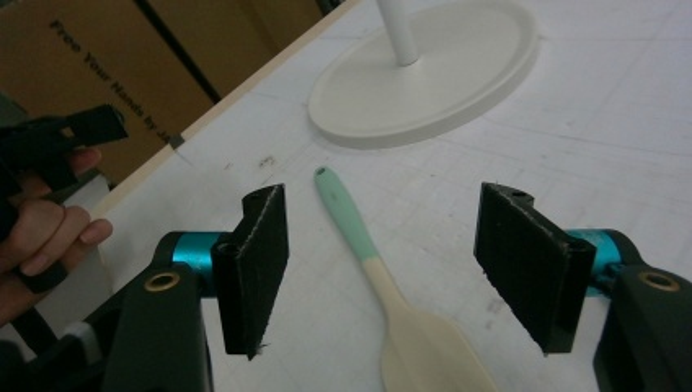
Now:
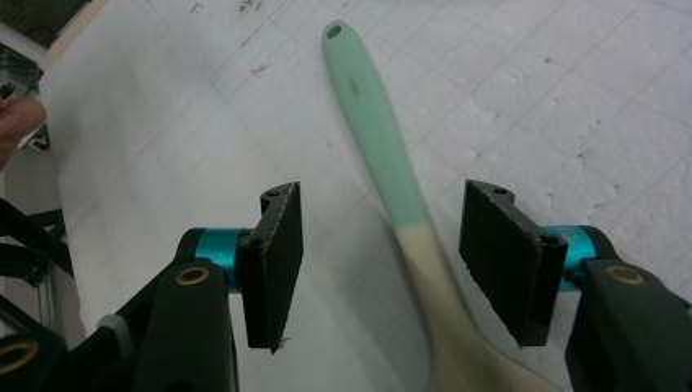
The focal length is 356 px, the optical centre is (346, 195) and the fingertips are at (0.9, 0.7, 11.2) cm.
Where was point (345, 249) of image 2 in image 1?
[332, 281]
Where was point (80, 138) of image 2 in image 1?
[131, 259]
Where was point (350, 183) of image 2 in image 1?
[334, 247]
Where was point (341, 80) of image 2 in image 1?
[326, 194]
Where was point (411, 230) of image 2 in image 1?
[370, 262]
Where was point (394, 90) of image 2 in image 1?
[356, 197]
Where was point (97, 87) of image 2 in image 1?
[147, 223]
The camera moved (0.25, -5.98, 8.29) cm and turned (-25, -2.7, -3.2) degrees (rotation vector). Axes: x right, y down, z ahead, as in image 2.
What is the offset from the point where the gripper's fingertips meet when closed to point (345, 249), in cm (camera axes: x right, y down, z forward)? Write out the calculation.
In image 1: (332, 281)
Lens distortion: small
With the camera's turn undone = (332, 281) rotated by (25, 2.7, 3.2) degrees = (349, 123)
Shift in y = 123 − 249 = -126 px
Pixels from centre = 123 − 195 = -72 px
Depth = (focal length × move down − pixels from centre × move ahead) ÷ shift = (356 × (-5.98) − (-72) × 8.29) ÷ (-126) = (-2128.88 − (-596.88)) ÷ (-126) = -1532 ÷ (-126) = 12.2 cm
Right of the camera = (x − centre x) × depth ÷ focal length = (345 − 346) × 12.2 ÷ 356 = 0.0 cm
Down from the camera = (y − centre y) × depth ÷ focal length = (249 − 195) × 12.2 ÷ 356 = 1.9 cm
From the fingertips = (right, down, depth) − fingertips = (0.0, 1.9, 12.2) − (0.9, 0.7, 11.2) = (-0.9, 1.2, 1.0) cm
Would closing now pinch that exact spot? maybe
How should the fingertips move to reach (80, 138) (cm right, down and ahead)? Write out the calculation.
In image 1: (131, 259)
Lens distortion: small
With the camera's turn undone = (131, 259) rotated by (25, 2.7, 3.2) degrees = (150, 89)
Shift in x = 150 − 80 = 70 px
Pixels from centre = 150 − 346 = -196 px
Depth = (focal length × move right − pixels from centre × move ahead) ÷ shift = (356 × 0.25 − (-196) × 8.29) ÷ 70 = (89 − (-1624.84)) ÷ 70 = 1713.84 ÷ 70 = 24.5 cm
Right of the camera ≈ -18.5 cm
Down from the camera ≈ -4.0 cm
From the fingertips = (right, down, depth) − fingertips = (-18.5, -4.0, 24.5) − (0.9, 0.7, 11.2) = (-19.4, -4.7, 13.3) cm
Would closing now pinch that exact spot? no
